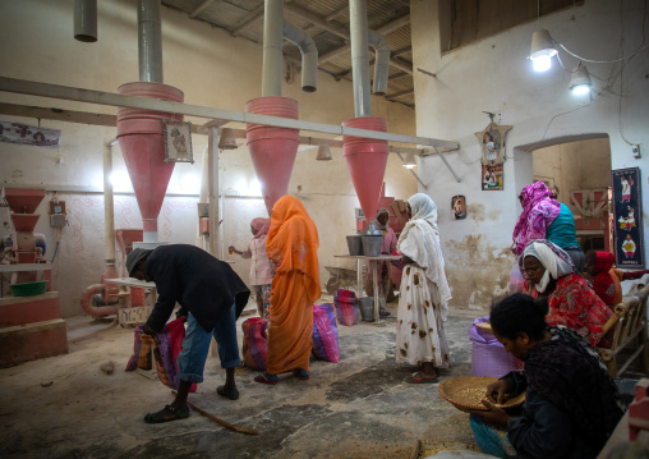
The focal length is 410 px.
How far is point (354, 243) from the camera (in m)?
6.324
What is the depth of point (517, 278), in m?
4.086
